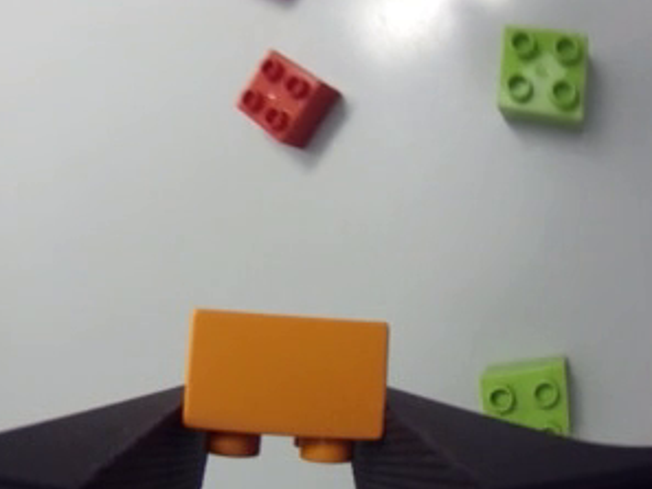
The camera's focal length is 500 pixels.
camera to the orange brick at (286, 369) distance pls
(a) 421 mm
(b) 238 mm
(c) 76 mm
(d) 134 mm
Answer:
(c) 76 mm
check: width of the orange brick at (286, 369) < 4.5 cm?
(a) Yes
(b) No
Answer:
(a) Yes
